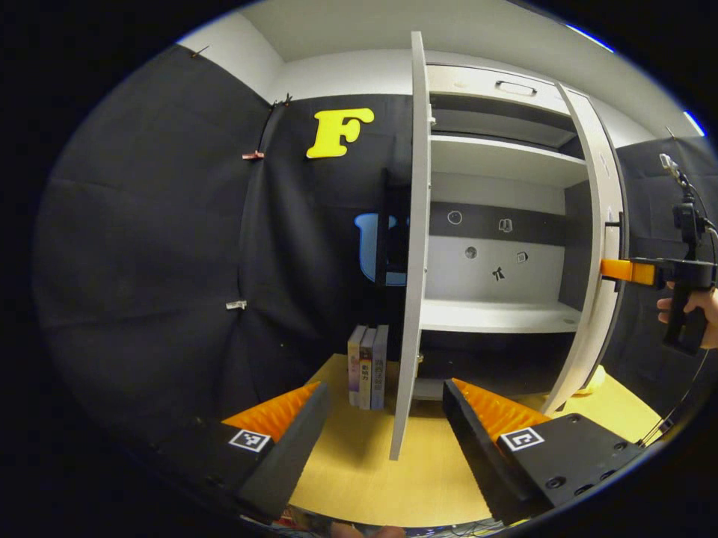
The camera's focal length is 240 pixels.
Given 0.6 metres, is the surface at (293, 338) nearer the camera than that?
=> no
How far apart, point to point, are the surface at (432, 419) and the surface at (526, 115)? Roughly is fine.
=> 0.98 metres
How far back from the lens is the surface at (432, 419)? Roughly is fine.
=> 0.50 metres
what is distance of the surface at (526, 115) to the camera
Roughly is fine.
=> 0.39 metres
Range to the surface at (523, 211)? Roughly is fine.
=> 0.61 metres
